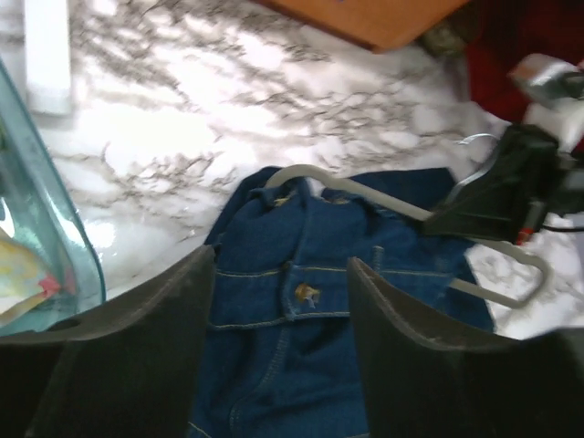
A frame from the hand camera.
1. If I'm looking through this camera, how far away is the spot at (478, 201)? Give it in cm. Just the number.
33.5
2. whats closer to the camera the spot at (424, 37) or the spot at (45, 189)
spot at (45, 189)
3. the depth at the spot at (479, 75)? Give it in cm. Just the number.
50.5
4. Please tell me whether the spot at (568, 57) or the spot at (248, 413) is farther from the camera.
spot at (568, 57)
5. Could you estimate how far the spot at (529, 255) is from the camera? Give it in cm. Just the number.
39.2
